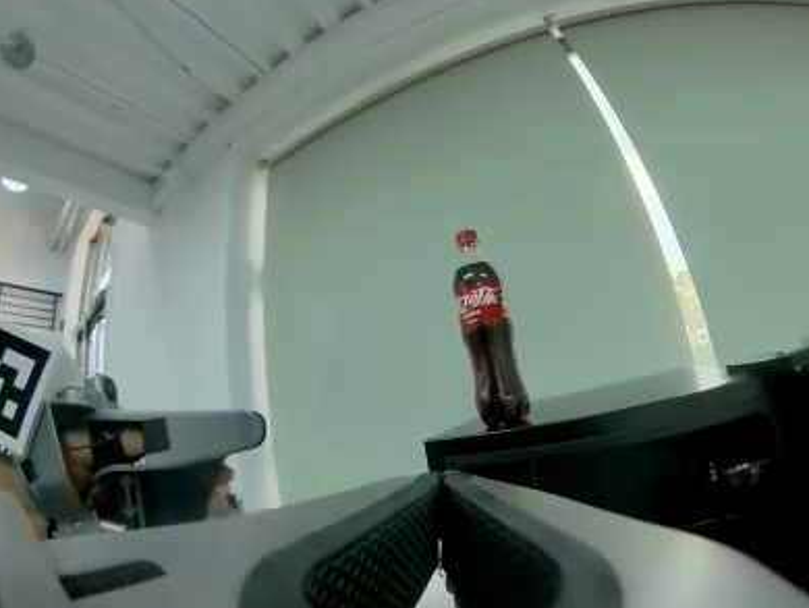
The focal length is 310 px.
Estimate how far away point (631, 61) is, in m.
1.02
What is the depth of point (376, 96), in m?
1.42
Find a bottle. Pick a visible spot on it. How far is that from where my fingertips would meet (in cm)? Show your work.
Where the fingertips would meet: at (426, 459), depth ≈ 10.7 cm
Bottle: at (496, 330), depth ≈ 34.8 cm
Forward = object depth - fingertip depth = 34.8 - 10.7 = 24.1 cm
Right of the fingertips ≈ 6.4 cm
Down from the fingertips ≈ -3.1 cm
Distance = sqrt(forward^2 + right^2 + down^2) = sqrt(24.1^2 + 6.4^2 + (-3.1)^2) = 25.1 cm
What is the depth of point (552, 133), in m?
1.09
